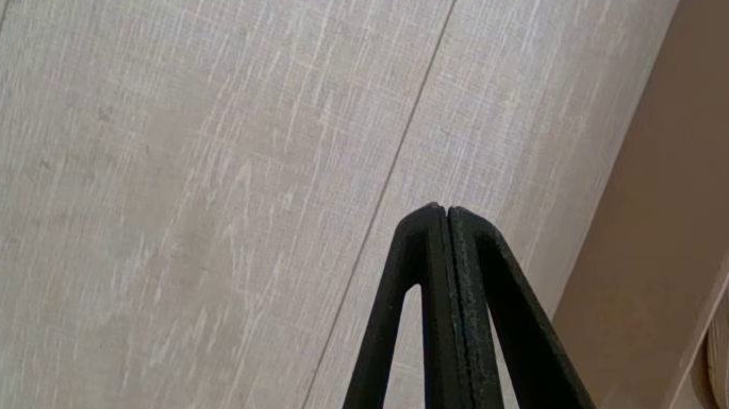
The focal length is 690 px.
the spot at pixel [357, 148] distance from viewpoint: 12.6 inches
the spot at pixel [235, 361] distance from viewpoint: 12.7 inches
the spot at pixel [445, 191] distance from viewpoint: 13.0 inches
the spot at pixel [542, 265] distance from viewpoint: 13.5 inches
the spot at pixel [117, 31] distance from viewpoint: 11.6 inches
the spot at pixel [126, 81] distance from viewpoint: 11.7 inches
